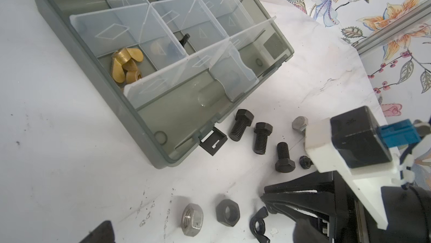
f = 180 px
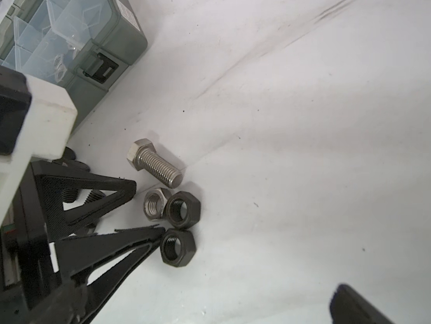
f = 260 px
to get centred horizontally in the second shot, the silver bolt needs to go right.
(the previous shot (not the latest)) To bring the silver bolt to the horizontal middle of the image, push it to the left.
